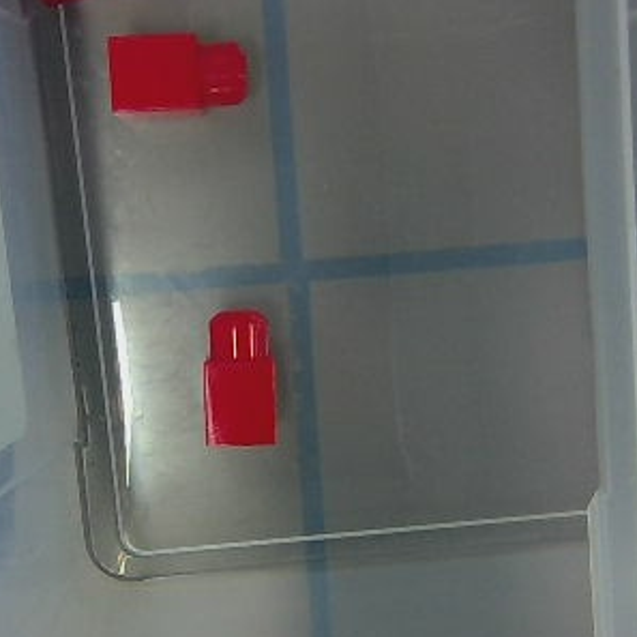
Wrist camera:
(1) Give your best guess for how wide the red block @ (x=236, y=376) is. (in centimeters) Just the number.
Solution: 3.0
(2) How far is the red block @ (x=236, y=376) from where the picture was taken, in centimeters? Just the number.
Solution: 42.6
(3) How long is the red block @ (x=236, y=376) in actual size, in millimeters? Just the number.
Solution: 58
